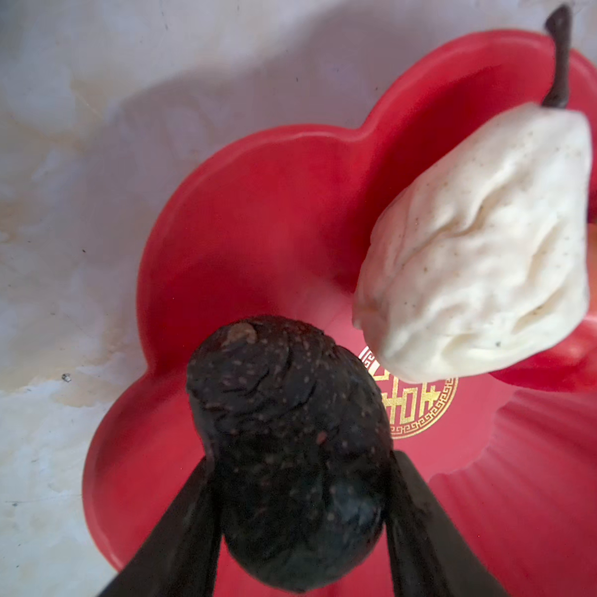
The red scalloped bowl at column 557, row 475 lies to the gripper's right.
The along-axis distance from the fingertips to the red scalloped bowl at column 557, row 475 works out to 5.2 centimeters.
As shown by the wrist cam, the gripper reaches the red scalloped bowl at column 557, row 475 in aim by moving down.
